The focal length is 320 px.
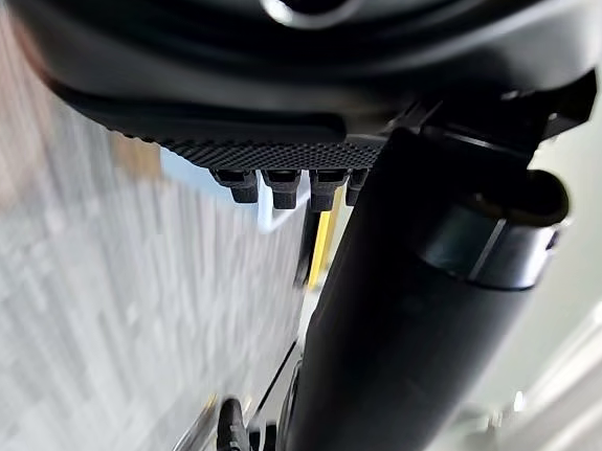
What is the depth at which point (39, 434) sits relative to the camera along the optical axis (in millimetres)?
853

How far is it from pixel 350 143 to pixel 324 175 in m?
0.065

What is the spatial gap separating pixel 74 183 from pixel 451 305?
0.886 meters

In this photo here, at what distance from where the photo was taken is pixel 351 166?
101mm

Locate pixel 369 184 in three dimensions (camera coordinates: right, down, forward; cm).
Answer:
(1.4, -0.9, 6.7)

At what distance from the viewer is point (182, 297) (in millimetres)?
1319

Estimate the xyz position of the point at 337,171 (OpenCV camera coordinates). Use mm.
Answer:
(15, -22, 127)

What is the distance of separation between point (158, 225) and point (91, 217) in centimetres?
25.2

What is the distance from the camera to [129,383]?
3.799 feet

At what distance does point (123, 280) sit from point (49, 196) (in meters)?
0.368

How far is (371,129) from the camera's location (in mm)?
63

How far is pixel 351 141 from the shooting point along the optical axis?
69 millimetres

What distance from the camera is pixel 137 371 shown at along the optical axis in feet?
3.871

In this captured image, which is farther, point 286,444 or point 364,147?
point 286,444

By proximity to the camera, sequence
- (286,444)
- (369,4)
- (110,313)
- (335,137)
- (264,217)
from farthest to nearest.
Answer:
1. (110,313)
2. (264,217)
3. (286,444)
4. (335,137)
5. (369,4)

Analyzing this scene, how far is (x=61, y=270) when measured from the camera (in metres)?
0.777

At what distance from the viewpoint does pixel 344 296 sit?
70 millimetres

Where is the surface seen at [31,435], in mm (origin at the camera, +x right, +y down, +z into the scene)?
(-718, 562, 832)

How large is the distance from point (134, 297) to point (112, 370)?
25.5 centimetres

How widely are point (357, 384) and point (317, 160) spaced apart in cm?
6.0

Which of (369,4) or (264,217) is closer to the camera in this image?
(369,4)

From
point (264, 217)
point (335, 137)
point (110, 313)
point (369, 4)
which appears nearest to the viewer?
point (369, 4)

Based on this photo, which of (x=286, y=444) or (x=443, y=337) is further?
(x=286, y=444)
